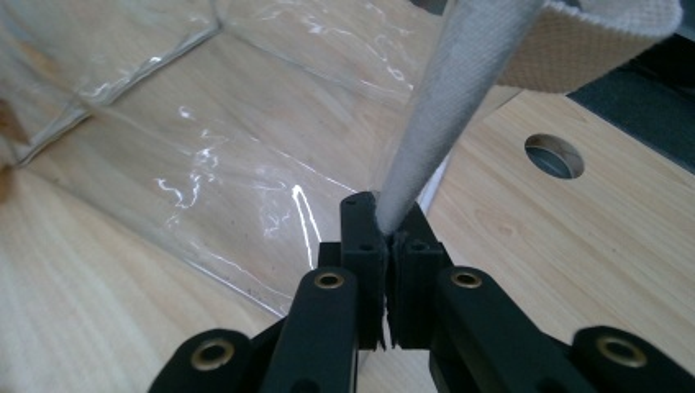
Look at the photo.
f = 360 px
(1) Along the viewing direction, how far away is point (338, 285)?
Solution: roughly 0.071 m
(2) Where along the depth axis is point (31, 59), counting from the camera?
Solution: roughly 0.280 m
(3) Depth estimate for point (663, 162), please.
Solution: roughly 0.303 m
(4) Find the real distance, not the image one, between point (338, 285) and point (656, 161).
Solution: roughly 0.357 m
(5) How far is point (663, 162) away from point (102, 48)?
Solution: roughly 0.486 m
(6) Hey, which is nearer the camera, point (102, 48) or point (420, 333)?
Solution: point (420, 333)
